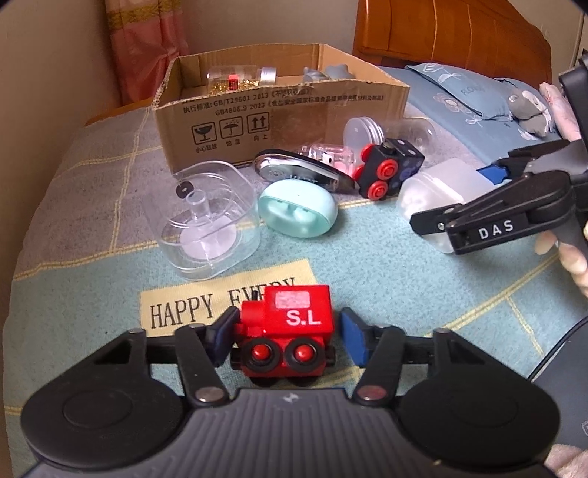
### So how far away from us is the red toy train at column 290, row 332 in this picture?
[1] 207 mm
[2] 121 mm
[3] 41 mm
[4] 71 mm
[2] 121 mm

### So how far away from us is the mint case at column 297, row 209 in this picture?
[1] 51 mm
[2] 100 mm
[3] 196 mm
[3] 196 mm

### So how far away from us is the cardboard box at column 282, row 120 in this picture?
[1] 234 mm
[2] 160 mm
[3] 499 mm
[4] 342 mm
[1] 234 mm

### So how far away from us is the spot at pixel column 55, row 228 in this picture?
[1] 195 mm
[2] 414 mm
[1] 195 mm

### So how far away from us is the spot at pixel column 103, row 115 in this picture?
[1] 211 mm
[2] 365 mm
[2] 365 mm

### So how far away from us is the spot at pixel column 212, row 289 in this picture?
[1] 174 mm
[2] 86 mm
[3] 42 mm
[1] 174 mm

